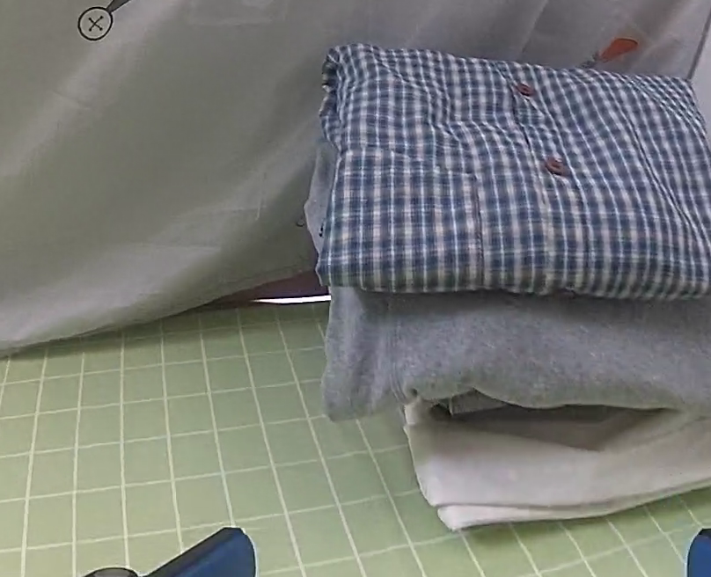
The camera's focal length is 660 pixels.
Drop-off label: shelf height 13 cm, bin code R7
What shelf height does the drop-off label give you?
13 cm

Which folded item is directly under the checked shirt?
The grey folded garment.

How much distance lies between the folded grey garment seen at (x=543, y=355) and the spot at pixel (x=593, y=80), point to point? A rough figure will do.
9 inches

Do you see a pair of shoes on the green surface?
No, there are no shoes in view.

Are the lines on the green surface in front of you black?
No, the lines on the green surface are white.

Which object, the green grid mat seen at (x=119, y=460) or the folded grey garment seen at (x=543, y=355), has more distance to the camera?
the green grid mat

